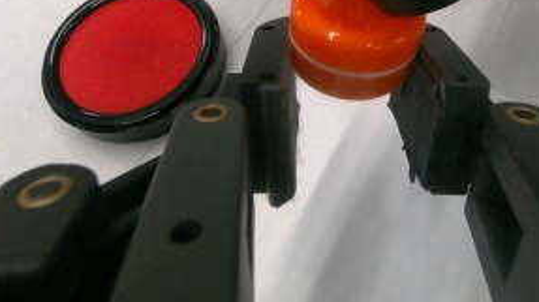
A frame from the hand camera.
For a two-finger grasp, how wide is the red disc at [130, 53]? In cm, please. 5.6 cm
Compute the depth of the red disc at [130, 53] in camera coordinates. In cm, please. 15.7 cm
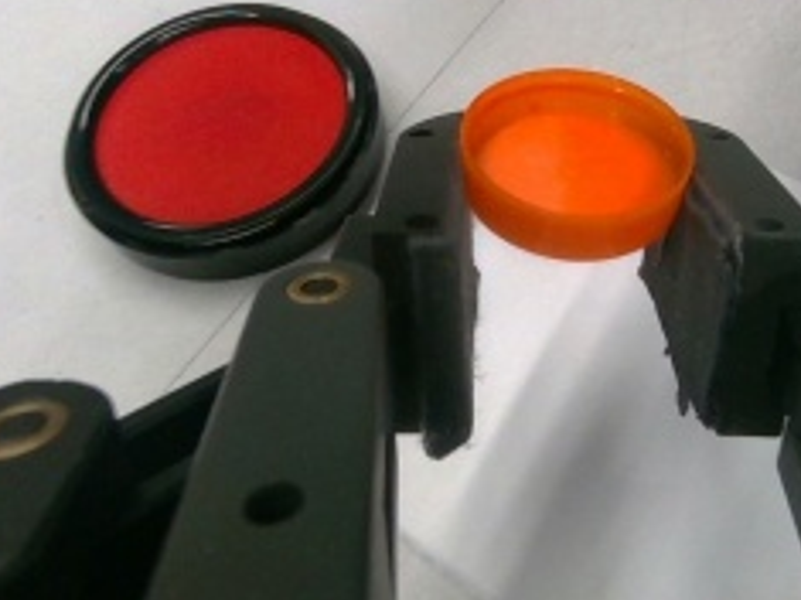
Compute the depth of the red disc at [223, 121] in camera coordinates. In cm, please. 16.3 cm
